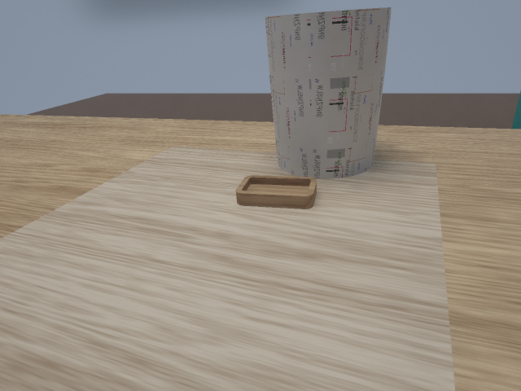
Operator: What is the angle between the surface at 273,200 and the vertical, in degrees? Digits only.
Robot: 0
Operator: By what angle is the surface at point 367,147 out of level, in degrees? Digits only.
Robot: 87
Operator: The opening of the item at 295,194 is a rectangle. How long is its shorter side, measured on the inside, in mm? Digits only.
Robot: 35
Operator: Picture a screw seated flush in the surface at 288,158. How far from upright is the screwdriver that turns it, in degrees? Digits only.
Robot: 87
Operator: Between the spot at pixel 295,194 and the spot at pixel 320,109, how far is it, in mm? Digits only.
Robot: 97
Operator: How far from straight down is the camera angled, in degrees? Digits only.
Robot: 65
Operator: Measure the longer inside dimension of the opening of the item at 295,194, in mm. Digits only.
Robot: 67
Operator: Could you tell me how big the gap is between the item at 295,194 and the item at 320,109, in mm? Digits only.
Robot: 28
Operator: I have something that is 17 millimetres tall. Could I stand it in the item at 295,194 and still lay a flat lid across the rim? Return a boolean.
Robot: false
